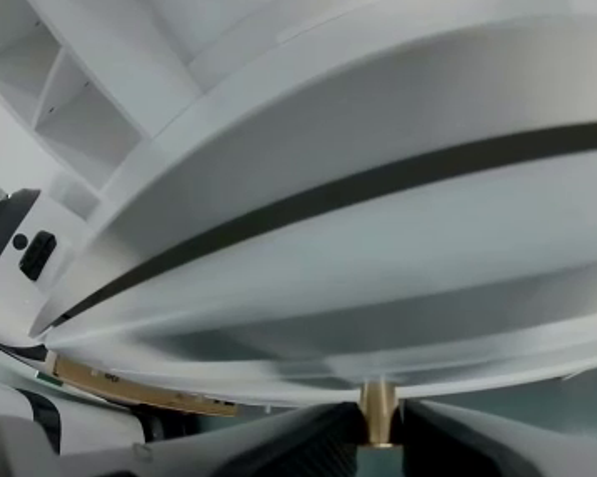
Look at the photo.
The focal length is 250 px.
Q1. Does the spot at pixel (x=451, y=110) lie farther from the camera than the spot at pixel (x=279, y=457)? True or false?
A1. False

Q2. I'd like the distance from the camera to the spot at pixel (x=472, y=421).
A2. Approx. 5.8 centimetres

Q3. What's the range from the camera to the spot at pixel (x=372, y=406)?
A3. Approx. 9.2 centimetres

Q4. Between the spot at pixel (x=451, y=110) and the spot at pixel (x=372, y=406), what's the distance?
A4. Approx. 11.1 centimetres

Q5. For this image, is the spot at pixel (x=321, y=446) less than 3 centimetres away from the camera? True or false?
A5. False

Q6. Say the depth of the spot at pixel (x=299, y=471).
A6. Approx. 6.1 centimetres

